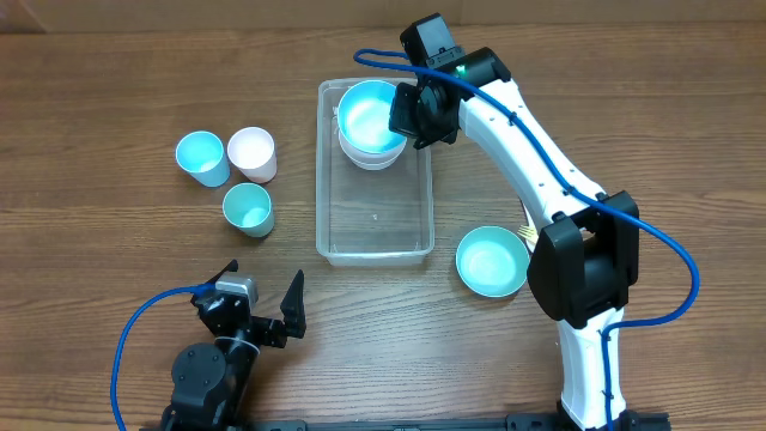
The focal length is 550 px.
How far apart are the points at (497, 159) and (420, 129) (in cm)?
20.9
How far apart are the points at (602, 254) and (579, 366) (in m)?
0.144
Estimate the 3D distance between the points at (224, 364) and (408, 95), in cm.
43.6
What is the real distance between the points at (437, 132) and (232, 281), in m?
0.361
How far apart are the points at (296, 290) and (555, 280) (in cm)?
34.1
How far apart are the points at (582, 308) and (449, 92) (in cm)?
26.9
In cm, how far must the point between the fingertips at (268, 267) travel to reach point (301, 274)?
5.2
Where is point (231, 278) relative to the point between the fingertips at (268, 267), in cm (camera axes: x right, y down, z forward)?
-5.3, 1.5, 0.2
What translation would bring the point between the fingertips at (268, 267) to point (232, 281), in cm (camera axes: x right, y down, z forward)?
-5.2, 2.1, 0.6
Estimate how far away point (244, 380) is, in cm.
66.7
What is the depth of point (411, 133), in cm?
78.3
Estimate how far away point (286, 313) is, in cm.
69.6
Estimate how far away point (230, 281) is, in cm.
76.6
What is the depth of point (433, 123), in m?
0.738
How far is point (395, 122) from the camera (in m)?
0.771
